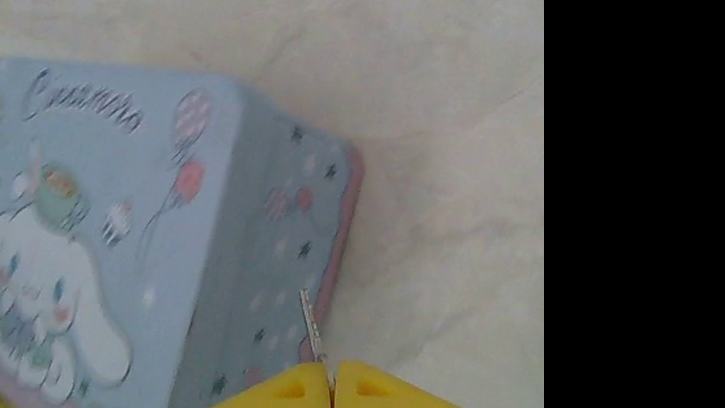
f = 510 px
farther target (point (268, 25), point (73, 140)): point (268, 25)
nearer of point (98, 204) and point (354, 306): point (98, 204)
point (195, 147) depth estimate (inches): 5.9
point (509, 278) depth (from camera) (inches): 6.6
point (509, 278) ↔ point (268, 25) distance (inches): 6.2
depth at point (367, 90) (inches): 8.1
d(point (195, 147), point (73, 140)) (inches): 2.4
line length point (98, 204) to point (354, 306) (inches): 4.1
